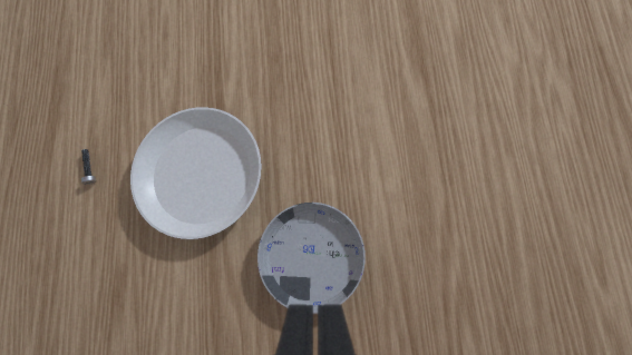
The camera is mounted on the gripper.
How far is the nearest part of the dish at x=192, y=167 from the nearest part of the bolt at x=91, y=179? 4.1 cm
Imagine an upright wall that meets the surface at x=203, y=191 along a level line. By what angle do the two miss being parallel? 90 deg
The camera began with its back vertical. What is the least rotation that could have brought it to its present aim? 77 deg
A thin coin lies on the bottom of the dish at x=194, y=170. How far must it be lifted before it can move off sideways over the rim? 1.4 cm
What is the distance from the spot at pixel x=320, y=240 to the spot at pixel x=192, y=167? 12.6 cm
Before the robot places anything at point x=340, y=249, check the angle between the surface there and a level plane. 0 deg
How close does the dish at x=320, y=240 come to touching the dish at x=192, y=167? 2.1 cm
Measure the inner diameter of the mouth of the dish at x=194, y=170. 10.6 cm
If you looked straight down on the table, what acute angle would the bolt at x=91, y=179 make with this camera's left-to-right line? 74 deg
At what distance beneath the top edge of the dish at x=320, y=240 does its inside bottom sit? 1.2 cm
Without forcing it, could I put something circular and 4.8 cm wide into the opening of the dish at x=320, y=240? yes
